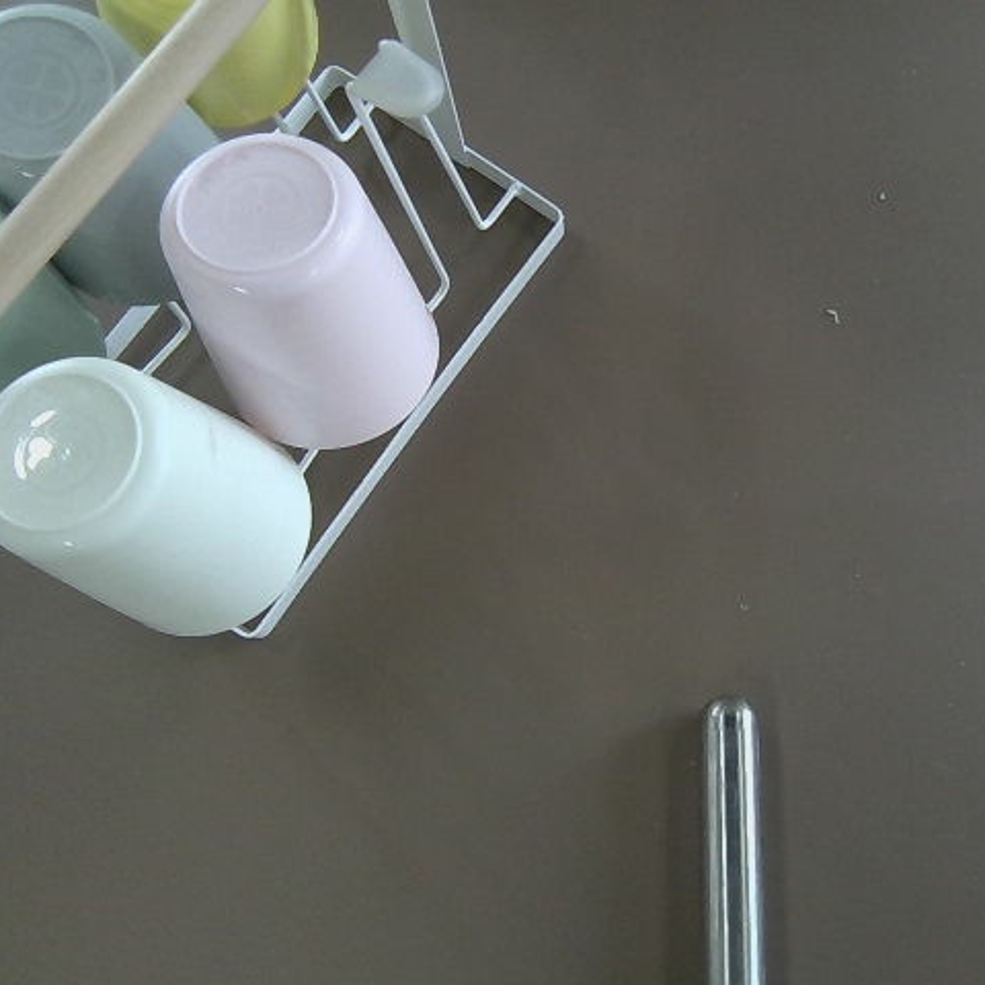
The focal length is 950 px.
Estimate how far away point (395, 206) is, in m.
0.443
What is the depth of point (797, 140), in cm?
45.1
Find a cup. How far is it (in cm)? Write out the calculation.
Pixel: (308, 308)
Opposite edges: (222, 147), (373, 436)
Size in the image = √((373 - 222)² + (436 - 147)²) = 326 px
Actual size ≈ 10.0 cm
Depth = focal length · actual size / size in the image = 950 · 10.0 / 326 = 29.1 cm
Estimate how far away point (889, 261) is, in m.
0.441
